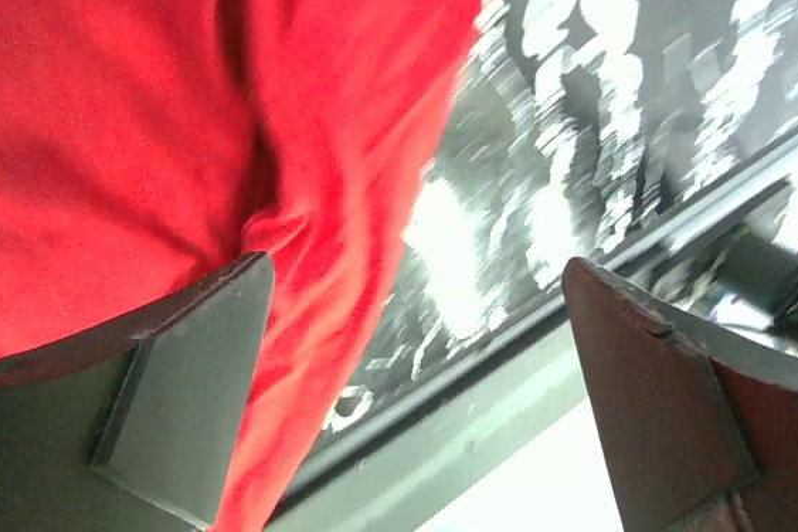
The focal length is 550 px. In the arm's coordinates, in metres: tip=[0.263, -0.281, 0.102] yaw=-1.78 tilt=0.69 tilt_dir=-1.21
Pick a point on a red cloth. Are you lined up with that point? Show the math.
Red cloth: at (218, 41)
Going straight down, the gripper lands at: (295, 157)
Gap right in the image ≈ -0.021 m
Gap up in the image ≈ 0.045 m
Image right, in the arm's axes = (cos(yaw), sin(yaw)) = (cos(-1.78), sin(-1.78)) = (-0.208, -0.978)
Image up, in the arm's axes = (-sin(yaw), cos(yaw)) = (0.978, -0.208)
Move = gap right × image right + gap up × image up = -0.021 × (-0.208, -0.978) + 0.045 × (0.978, -0.208) = (0.048, 0.011) m
New position = tip + move = (0.263, -0.281) + (0.048, 0.011) = (0.311, -0.270) m
Distance to move = √(0.048² + 0.011²) = 0.049 m
Lined up (within 0.02 m)? 0.049 ≥ 0.02, so no
